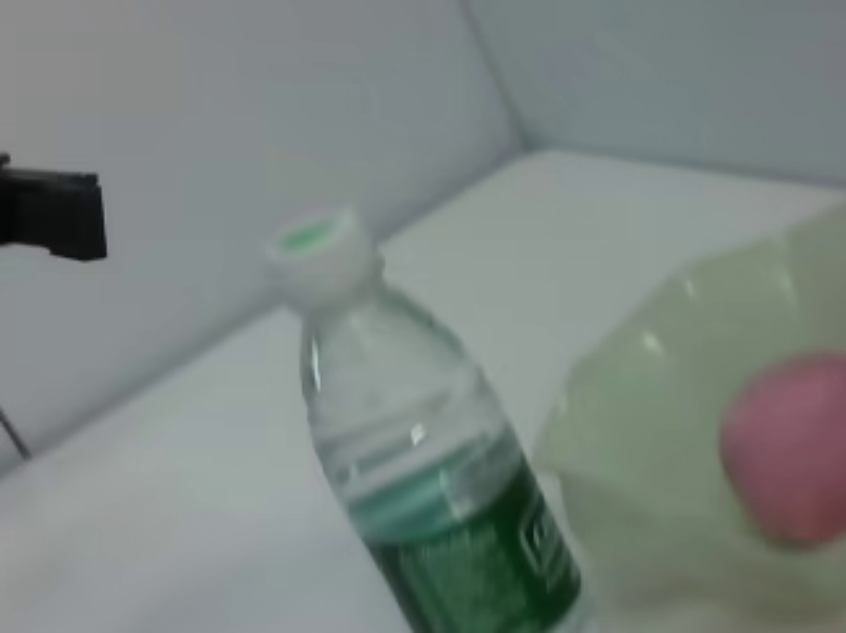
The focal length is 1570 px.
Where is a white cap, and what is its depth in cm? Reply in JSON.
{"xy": [324, 256], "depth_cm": 46.2}
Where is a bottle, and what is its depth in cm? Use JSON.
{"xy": [412, 433], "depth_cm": 48.0}
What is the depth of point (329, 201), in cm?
98.7
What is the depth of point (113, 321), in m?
0.935
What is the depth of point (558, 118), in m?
0.982
